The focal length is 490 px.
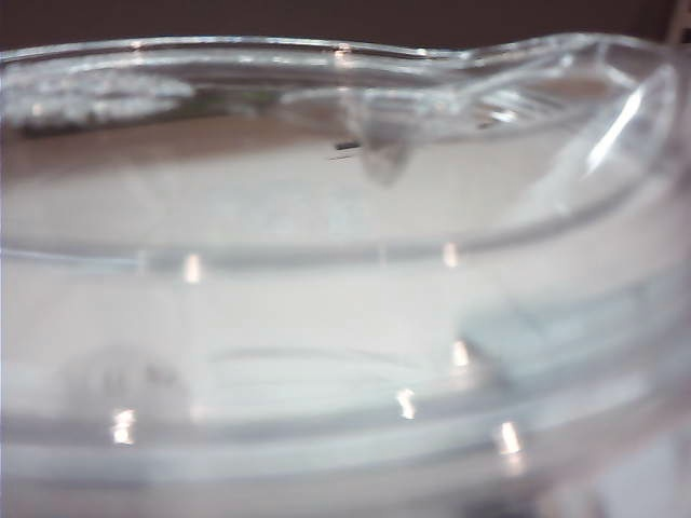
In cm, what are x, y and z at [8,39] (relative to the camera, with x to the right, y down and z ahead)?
(-31.5, -20.1, 44.3)

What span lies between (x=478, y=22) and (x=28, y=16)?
1.459ft

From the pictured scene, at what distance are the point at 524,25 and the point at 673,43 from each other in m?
0.193

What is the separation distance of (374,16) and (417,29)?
2.03 inches

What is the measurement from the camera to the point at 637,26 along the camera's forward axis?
1.946 feet

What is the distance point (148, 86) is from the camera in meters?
0.512

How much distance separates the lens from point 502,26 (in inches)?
21.86

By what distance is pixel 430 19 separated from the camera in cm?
53.1

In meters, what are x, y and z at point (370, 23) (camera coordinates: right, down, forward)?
(0.017, -0.249, 0.517)

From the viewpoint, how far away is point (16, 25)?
0.438m

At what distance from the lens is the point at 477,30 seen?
551 millimetres

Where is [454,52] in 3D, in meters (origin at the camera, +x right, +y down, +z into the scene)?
(0.111, -0.233, 0.551)

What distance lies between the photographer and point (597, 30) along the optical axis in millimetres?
586

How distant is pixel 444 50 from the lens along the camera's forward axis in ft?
1.812

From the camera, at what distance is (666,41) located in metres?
0.596
